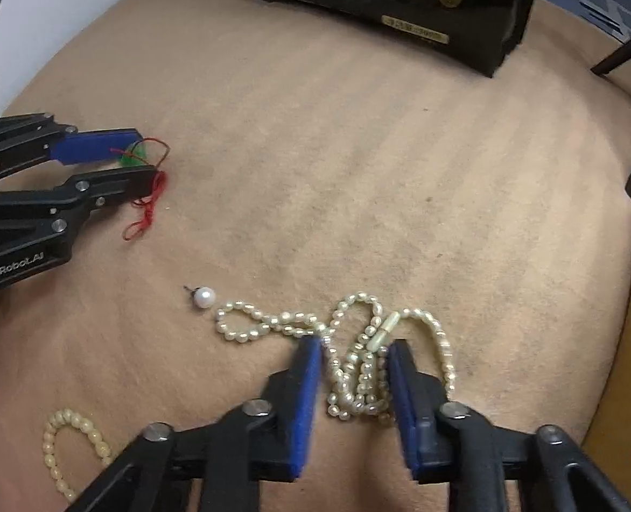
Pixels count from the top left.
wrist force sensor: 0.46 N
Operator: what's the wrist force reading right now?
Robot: The wrist force sensor reads 0.46 N.
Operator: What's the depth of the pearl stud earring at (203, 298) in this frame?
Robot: 12.8 cm
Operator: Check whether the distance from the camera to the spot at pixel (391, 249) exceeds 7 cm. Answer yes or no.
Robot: yes
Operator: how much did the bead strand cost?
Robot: Can't tell from a photo.
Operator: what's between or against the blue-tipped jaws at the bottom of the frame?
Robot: The jaws are around part of a looped strand of pearl-like beads.
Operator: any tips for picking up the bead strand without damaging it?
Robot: Grip it lightly and lift slowly so the loops don't snag or the string snap.
